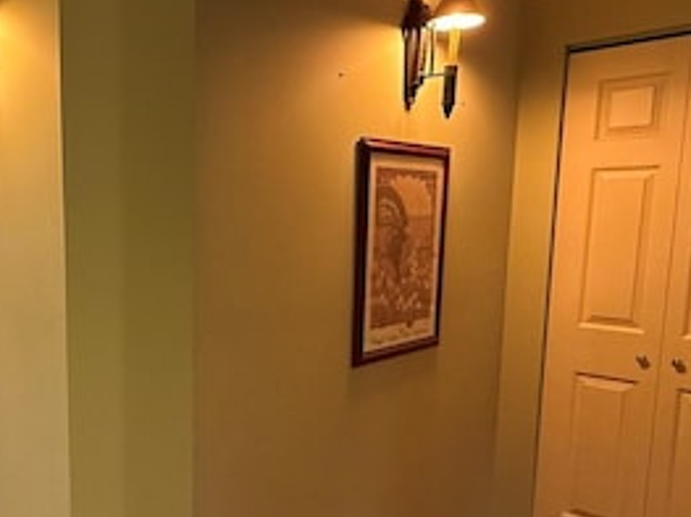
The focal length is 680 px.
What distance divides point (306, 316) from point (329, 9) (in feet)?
2.75

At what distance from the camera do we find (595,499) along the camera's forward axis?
115 inches

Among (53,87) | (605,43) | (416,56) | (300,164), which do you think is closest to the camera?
(53,87)

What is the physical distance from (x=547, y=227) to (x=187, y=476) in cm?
186

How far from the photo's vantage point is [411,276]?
2.37m

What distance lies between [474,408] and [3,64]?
2.13m

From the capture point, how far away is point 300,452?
6.44ft

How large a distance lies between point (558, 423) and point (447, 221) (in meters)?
1.00

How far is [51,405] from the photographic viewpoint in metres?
1.61

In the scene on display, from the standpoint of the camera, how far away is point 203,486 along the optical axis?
1.65 meters

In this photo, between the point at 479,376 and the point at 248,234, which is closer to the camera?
the point at 248,234

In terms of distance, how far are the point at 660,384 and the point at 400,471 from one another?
101 centimetres

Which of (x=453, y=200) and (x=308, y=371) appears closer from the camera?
(x=308, y=371)

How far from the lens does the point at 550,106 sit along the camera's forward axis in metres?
2.94

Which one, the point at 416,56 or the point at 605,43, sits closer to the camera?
the point at 416,56

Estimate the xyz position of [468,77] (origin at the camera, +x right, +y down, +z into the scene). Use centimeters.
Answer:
(38, -62, 263)

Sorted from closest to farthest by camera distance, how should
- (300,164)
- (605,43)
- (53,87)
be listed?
(53,87), (300,164), (605,43)

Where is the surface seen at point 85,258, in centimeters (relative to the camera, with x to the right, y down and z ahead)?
(-63, 0, 154)

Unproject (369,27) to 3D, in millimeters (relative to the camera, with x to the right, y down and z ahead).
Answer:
(36, -656, 2101)

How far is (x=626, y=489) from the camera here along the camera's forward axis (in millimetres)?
2847

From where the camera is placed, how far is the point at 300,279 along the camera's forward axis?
192 centimetres

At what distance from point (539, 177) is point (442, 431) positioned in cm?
106

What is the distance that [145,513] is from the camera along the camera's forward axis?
5.27ft
